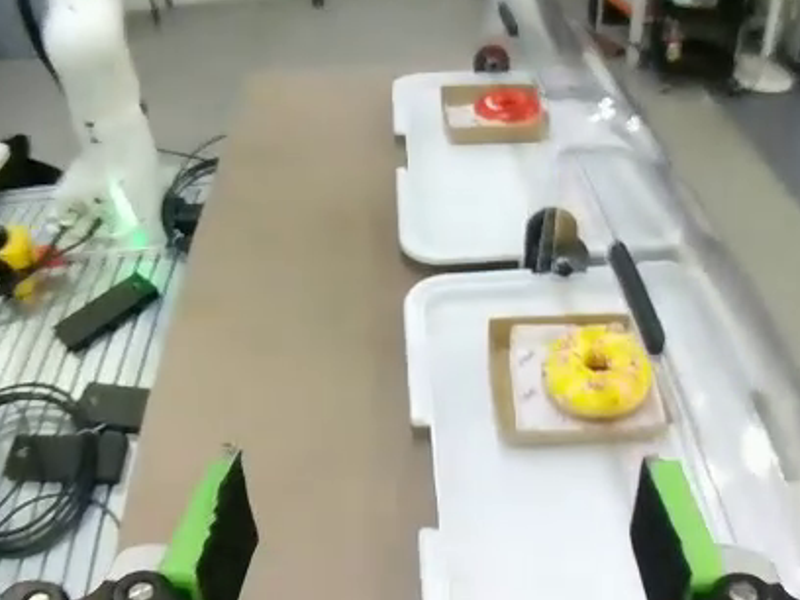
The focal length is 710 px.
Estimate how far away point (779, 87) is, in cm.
308.5
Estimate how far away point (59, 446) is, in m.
0.736
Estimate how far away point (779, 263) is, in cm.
207.6
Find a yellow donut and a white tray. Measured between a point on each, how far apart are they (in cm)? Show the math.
Yellow donut: pixel (597, 369), depth: about 59.5 cm
White tray: pixel (467, 197), depth: about 82.6 cm
Gap across the image: about 19.7 cm
Depth gap = 82.6 - 59.5 = 23.1 cm
Distance = sqrt(gap across the image^2 + depth gap^2) = sqrt(19.7^2 + 23.1^2) = 30.4 cm
